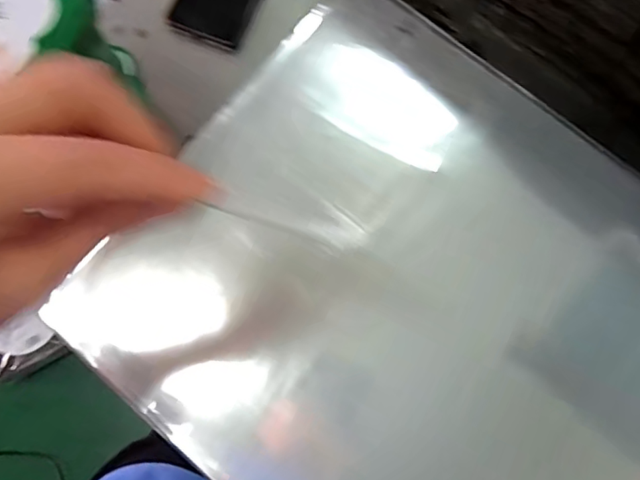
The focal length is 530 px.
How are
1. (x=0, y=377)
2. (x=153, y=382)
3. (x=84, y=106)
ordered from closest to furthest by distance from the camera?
1. (x=84, y=106)
2. (x=153, y=382)
3. (x=0, y=377)

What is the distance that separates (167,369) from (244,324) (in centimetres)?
7.6

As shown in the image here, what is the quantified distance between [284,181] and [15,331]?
746 millimetres

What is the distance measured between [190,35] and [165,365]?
30.5 cm

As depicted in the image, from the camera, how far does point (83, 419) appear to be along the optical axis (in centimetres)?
108.5

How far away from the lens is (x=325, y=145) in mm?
489

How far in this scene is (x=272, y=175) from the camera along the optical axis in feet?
1.566

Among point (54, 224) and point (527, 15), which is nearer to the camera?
point (54, 224)

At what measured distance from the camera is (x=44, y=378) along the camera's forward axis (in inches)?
40.73

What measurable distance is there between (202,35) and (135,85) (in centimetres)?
10.8

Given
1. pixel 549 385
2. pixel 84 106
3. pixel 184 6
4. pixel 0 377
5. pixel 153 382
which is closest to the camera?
pixel 84 106

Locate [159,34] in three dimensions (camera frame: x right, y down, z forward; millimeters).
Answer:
(-152, -194, 500)

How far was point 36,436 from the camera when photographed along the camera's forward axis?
106.0 centimetres

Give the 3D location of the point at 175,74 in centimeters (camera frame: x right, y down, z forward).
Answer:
(-13.4, -15.3, 49.1)

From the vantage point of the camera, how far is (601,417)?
2.661 feet

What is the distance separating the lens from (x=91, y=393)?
1079mm

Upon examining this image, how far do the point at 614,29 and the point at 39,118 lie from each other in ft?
1.332

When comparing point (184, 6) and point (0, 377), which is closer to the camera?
point (184, 6)

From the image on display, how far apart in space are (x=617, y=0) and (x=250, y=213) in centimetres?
32.4

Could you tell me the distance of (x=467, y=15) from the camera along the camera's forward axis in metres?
0.528

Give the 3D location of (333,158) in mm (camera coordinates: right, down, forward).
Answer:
(12, -76, 494)

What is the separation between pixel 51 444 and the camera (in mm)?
1070
